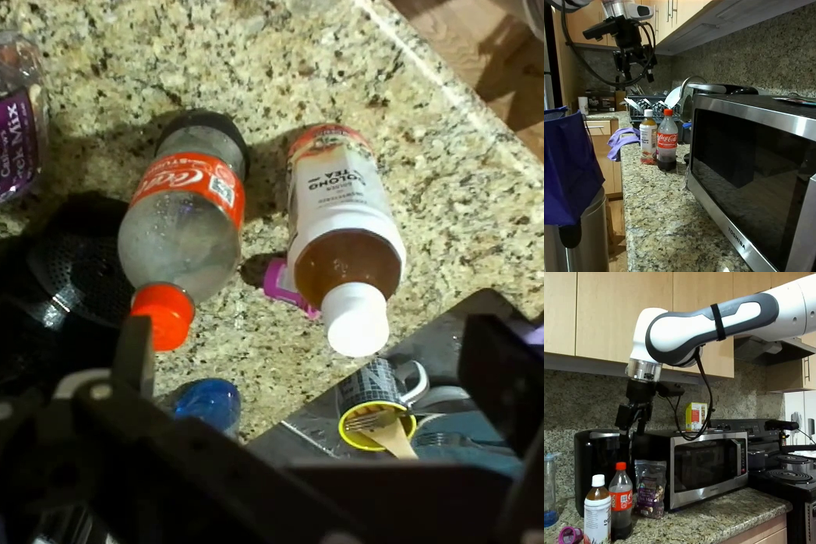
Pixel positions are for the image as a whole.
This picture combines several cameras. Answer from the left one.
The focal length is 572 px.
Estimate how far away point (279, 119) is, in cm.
43.3
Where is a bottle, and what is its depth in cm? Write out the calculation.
Pixel: (185, 226)
Edges: (120, 226), (238, 235)
Size in pixels = √((238 − 120)² + (235 − 226)²) = 118 px
Actual size ≈ 6.6 cm
Depth = focal length × actual size / size in pixels = 572 × 6.6 / 118 = 32.0 cm
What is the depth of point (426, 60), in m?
0.402
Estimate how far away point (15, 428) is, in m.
0.102
